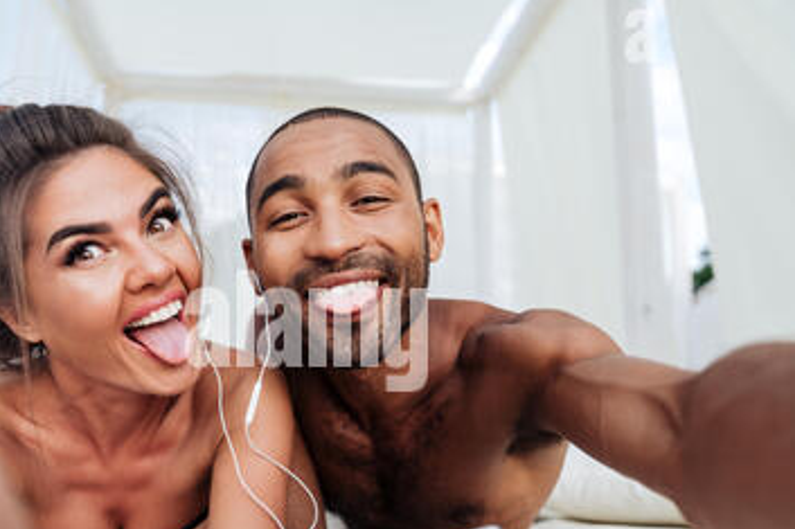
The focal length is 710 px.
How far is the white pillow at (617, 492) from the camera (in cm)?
103.1
